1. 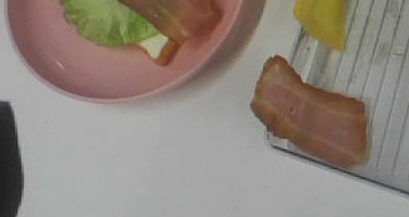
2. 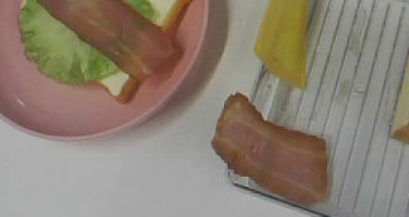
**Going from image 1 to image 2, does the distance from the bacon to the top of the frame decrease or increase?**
increase

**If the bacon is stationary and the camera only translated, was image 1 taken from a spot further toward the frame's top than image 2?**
no

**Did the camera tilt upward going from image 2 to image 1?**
no

